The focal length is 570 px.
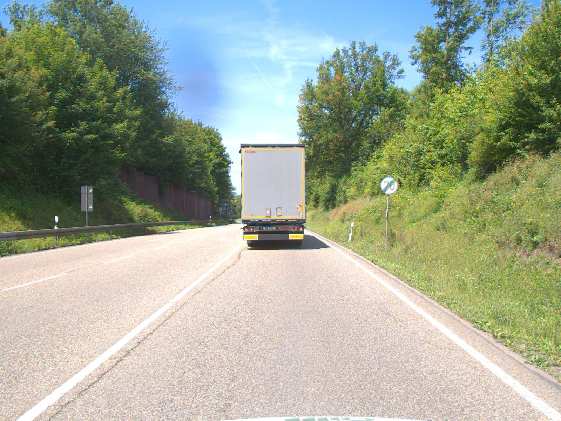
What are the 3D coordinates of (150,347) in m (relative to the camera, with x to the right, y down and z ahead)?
(-1.47, 1.48, 6.47)

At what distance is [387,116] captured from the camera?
188 ft

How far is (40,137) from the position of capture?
2964 cm

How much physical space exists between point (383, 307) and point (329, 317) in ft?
4.24

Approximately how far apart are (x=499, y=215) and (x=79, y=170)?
2720cm

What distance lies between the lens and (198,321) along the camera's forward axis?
7.99 m

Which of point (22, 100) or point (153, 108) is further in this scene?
point (153, 108)

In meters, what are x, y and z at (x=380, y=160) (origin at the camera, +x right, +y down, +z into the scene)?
(8.35, -3.95, 47.17)

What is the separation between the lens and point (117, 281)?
42.4 feet

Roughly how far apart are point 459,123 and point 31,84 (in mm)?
22352

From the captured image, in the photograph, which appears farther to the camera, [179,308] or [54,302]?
[54,302]

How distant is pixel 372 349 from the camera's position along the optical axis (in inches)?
250

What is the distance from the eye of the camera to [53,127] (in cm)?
3055

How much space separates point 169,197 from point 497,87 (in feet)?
174

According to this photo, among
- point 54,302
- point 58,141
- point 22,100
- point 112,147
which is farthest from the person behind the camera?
point 112,147

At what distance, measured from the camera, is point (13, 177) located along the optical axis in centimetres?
3029

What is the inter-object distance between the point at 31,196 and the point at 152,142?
31.3 metres

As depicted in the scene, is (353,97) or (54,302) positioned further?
(353,97)

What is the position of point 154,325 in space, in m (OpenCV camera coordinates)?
(-1.69, 1.48, 7.68)

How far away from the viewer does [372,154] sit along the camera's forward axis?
53.9 m

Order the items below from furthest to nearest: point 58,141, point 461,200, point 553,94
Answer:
point 58,141, point 461,200, point 553,94

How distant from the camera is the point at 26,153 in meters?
29.3

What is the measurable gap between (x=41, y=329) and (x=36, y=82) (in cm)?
2605
